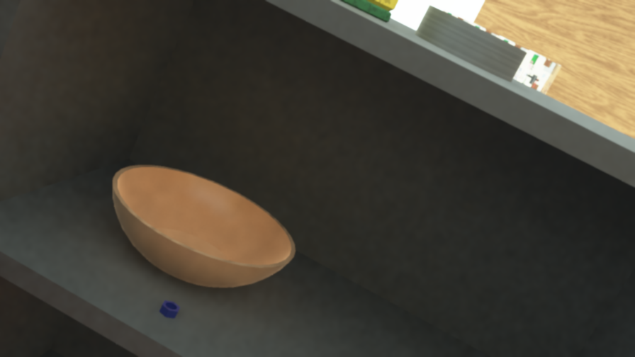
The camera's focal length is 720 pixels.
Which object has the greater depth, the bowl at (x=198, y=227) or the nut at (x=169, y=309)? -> bowl
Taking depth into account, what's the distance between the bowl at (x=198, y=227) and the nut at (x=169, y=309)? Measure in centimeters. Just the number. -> 11.7
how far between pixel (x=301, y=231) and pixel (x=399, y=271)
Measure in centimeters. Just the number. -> 8.4
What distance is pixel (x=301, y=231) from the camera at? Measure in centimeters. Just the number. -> 57.9
